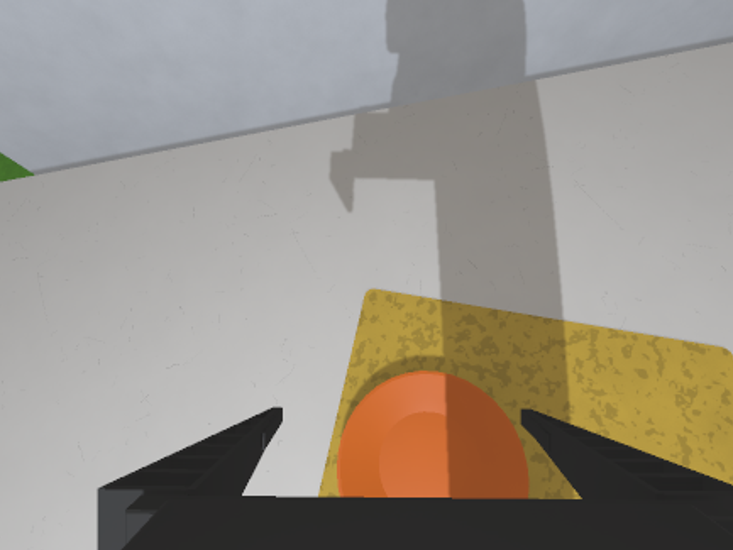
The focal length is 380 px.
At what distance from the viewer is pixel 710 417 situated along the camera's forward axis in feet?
1.08

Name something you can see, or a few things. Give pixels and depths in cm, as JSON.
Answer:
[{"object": "plate", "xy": [430, 442], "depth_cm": 35.0}]

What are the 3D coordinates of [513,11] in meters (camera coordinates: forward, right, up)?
(0.484, 0.191, 0.340)

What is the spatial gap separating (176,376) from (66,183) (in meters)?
0.35

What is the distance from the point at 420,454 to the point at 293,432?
12.5 centimetres

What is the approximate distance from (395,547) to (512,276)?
37.4cm

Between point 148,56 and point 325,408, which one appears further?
point 148,56

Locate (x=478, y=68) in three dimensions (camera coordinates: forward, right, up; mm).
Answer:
(559, 167, 307)

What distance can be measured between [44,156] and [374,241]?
0.59 metres

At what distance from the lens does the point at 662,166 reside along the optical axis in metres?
0.42

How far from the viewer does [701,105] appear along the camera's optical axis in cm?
44.5

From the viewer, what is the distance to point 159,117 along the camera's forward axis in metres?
0.58

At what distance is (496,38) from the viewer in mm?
517

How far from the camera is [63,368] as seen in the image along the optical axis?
1.423ft

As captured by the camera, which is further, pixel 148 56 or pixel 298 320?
pixel 148 56

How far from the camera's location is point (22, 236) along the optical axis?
51.3cm

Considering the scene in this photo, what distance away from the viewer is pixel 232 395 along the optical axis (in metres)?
0.40
